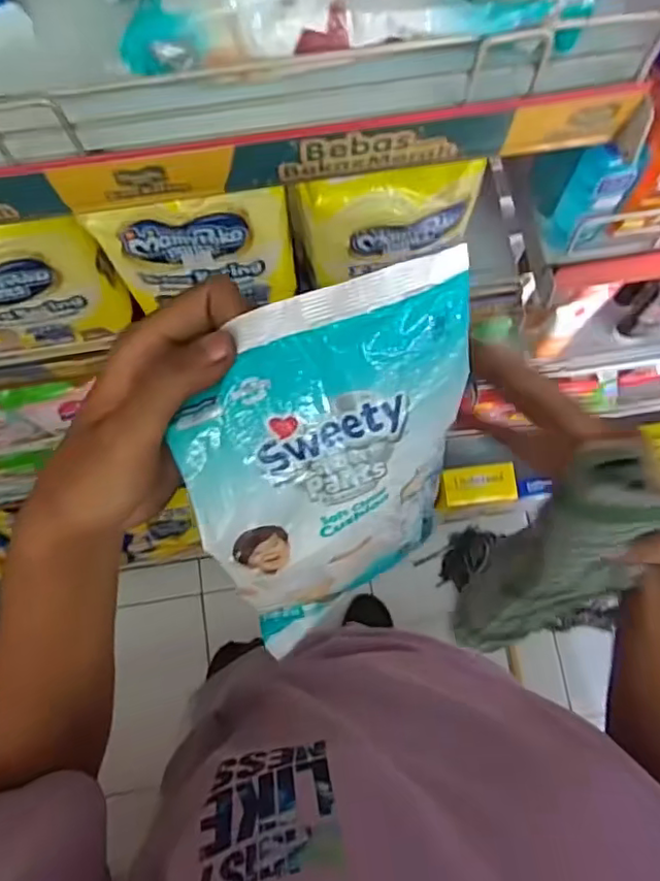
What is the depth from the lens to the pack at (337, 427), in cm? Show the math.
Edge pixels: (283, 299), (281, 657)
Physical span across the view ≈ 16.8 cm
Span in pixels = √((283 - 281)² + (657 - 299)²) = 358 px
Focal length ≈ 620 px
Depth = focal length · physical span / span in pixels = 620 · 16.8 / 358 = 29.1 cm
